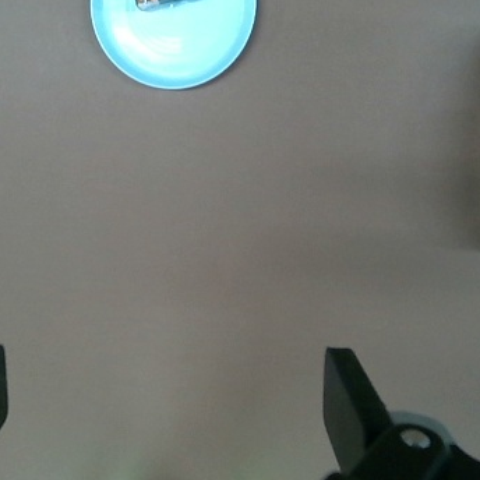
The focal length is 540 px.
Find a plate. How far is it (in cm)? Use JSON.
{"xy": [175, 50], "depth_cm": 61.8}
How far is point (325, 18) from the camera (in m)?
0.606
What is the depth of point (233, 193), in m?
0.644
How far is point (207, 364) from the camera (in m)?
0.678
